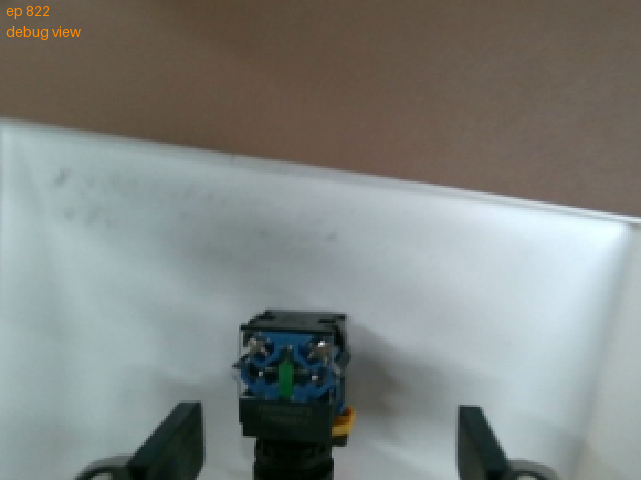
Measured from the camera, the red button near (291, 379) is 16.1 centimeters away.
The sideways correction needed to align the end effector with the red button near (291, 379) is 1.4 centimeters to the left.
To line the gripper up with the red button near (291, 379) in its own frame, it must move 1.5 centimeters up.
